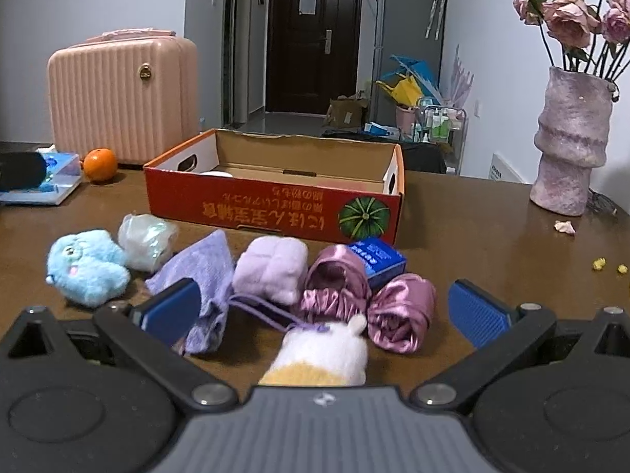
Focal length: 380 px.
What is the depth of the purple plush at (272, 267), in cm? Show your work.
Physical span ≈ 5.3 cm
Opposite edges: (238, 260), (303, 275)
Span in the image = √((303 - 238)² + (275 - 260)²) = 67 px
Depth = focal length × physical span / span in the image = 380 × 5.3 / 67 = 30.1 cm
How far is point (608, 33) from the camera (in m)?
0.391
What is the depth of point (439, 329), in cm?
31.5
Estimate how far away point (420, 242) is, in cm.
46.1
